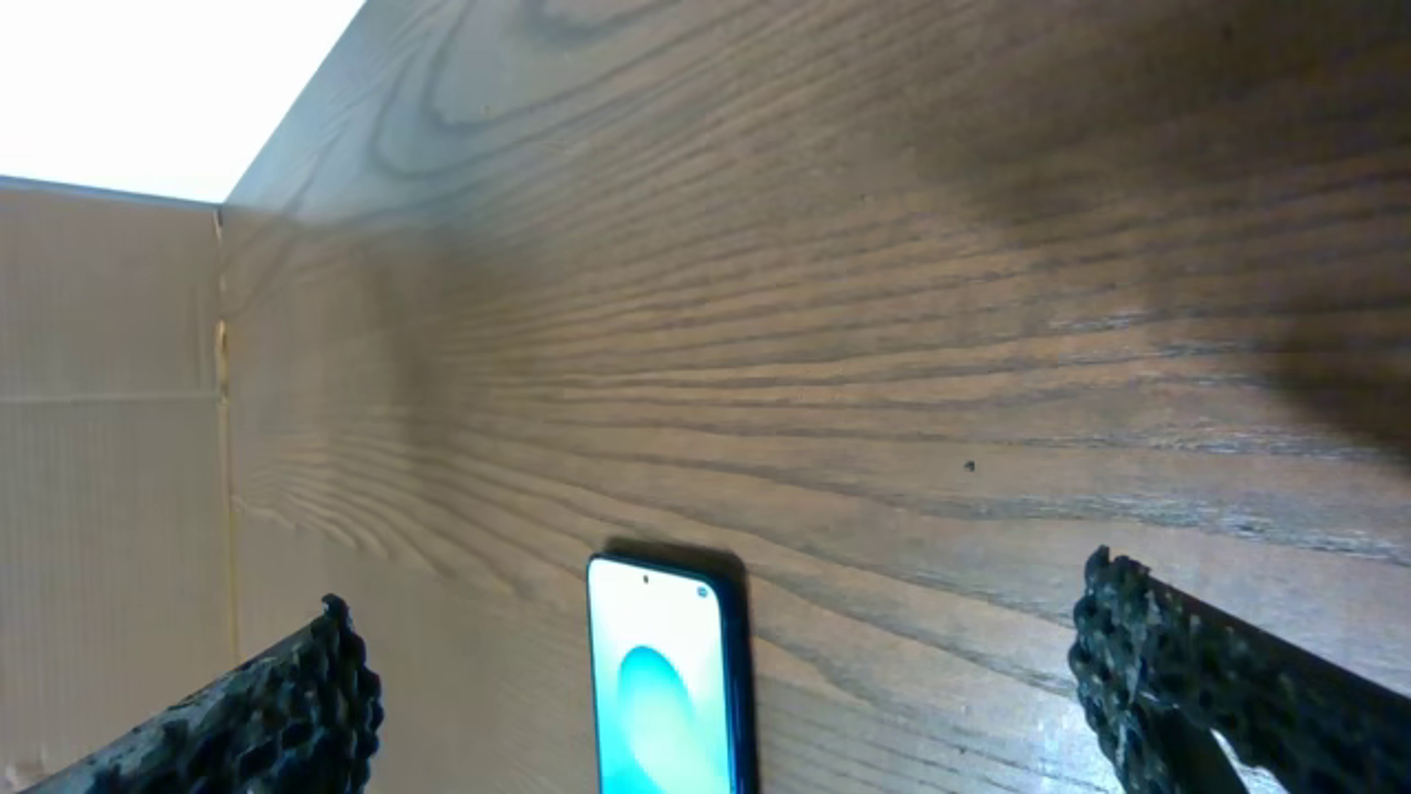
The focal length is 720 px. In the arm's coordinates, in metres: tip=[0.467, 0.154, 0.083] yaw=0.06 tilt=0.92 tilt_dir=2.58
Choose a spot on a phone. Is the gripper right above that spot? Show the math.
Phone: pixel (669, 620)
Spot straight below the gripper: (1004, 569)
Offset right in the image ≈ -0.108 m
Offset up in the image ≈ -0.031 m
Image right, in the arm's axes = (cos(yaw), sin(yaw)) = (cos(0.06), sin(0.06)) = (0.998, 0.060)
Image up, in the arm's axes = (-sin(yaw), cos(yaw)) = (-0.060, 0.998)
Move = offset right × image right + offset up × image up = -0.108 × (0.998, 0.060) + (-0.031) × (-0.060, 0.998) = (-0.106, -0.037) m
New position = tip + move = (0.467, 0.154) + (-0.106, -0.037) = (0.361, 0.117) m
Length of the move = √((-0.106)² + (-0.037)²) = 0.112 m
Lined up (within 0.02 m)? 0.112 ≥ 0.02, so no
